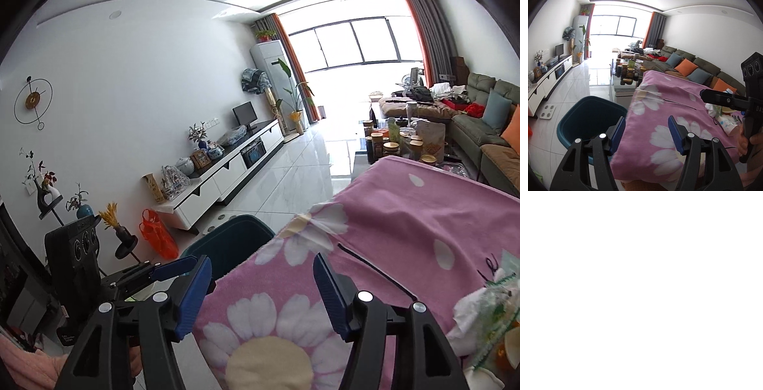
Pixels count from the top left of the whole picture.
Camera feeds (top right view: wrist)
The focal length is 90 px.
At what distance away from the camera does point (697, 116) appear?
0.230 m

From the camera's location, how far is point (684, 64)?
1.825m

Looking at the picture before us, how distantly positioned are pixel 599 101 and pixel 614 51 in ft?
14.571

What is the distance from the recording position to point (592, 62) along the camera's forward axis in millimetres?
2554

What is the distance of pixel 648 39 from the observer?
311.4 cm

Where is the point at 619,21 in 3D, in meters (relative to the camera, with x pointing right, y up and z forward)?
(-1.351, 3.655, 3.250)

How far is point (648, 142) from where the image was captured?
14.2 cm

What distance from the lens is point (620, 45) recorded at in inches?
157.91

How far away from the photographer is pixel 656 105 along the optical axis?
0.230 meters

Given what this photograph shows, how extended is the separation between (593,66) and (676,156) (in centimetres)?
276.7

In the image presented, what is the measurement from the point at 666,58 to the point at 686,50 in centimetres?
64.8

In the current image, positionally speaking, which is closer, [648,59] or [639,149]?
[639,149]

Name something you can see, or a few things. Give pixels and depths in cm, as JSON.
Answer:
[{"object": "teal bin", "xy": [571, 126], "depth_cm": 18.3}, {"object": "white tiled floor", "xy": [576, 82], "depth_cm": 141.1}, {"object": "pink flowered cloth", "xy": [674, 105], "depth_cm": 25.0}]

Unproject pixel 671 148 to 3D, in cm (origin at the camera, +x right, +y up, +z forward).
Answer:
(4.6, -9.7, 13.8)

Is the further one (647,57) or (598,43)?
(598,43)

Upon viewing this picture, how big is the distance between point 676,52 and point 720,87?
160.1 centimetres

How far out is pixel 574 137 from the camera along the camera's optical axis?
18.9 cm

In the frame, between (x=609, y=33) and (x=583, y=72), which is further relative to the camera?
(x=609, y=33)
